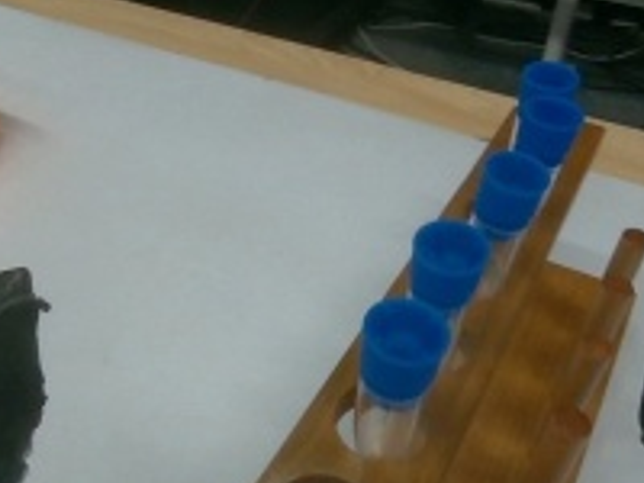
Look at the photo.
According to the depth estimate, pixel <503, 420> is 253 mm from the camera.
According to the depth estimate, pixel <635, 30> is 2030 mm from the camera.
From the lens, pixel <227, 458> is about 251 mm away.
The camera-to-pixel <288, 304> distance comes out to 313 mm.
